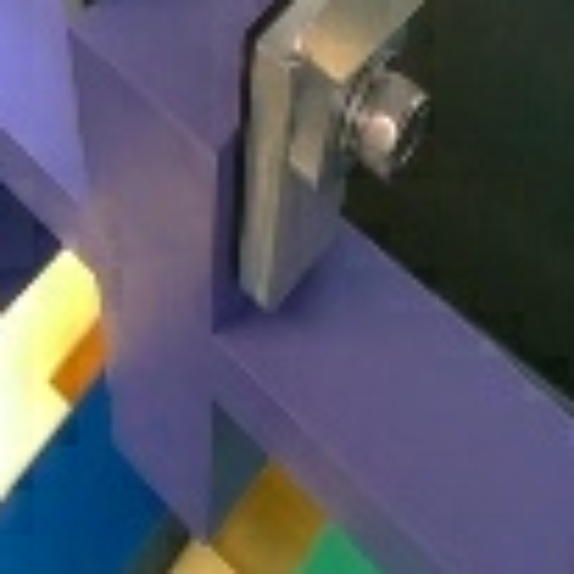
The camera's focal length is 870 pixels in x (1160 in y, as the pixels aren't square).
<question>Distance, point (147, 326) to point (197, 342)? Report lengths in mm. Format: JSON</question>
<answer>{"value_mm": 15}</answer>
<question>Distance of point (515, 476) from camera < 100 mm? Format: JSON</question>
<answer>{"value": false}</answer>
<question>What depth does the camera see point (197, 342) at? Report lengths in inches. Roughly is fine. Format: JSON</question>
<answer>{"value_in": 6}</answer>
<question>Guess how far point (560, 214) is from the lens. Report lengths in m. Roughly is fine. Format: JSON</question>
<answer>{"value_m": 0.32}</answer>
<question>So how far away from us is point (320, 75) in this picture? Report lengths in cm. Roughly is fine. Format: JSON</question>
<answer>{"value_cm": 11}</answer>
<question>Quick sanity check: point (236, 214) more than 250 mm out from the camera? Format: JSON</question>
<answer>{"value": false}</answer>
